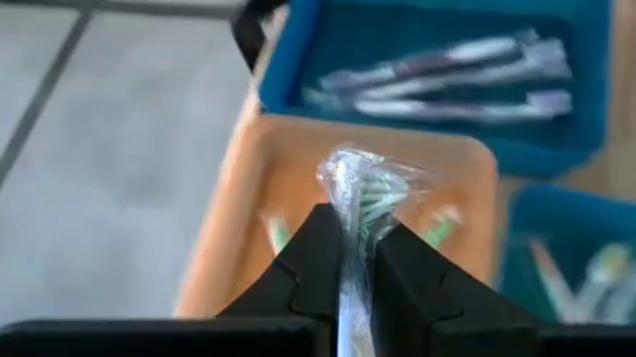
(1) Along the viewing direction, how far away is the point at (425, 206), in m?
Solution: 0.368 m
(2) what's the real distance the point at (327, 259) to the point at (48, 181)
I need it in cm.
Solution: 170.8 cm
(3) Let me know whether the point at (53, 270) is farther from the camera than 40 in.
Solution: Yes
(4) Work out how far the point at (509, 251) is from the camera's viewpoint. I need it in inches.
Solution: 13.3 in
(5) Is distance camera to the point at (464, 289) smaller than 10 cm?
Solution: Yes
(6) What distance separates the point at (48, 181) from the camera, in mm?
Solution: 1517 mm
